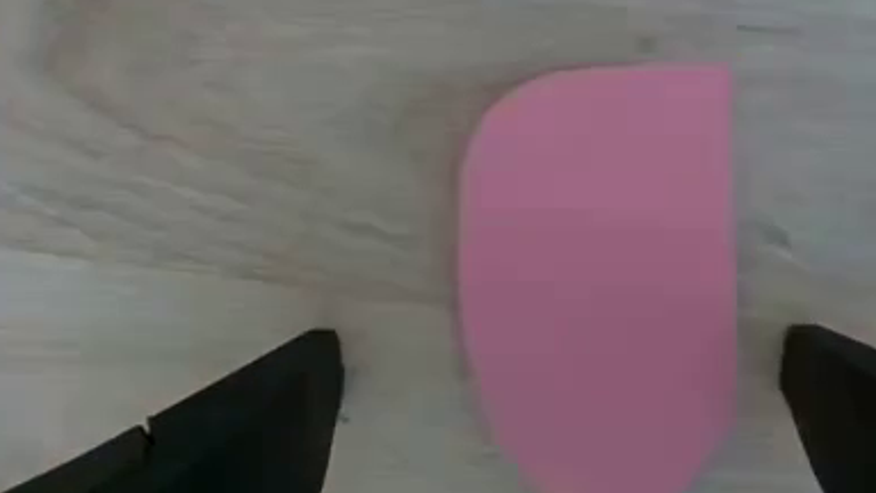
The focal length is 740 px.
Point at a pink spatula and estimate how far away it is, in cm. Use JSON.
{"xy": [596, 300], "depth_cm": 9.3}
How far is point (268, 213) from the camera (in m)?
0.09
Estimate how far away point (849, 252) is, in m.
0.09
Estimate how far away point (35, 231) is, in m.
0.09
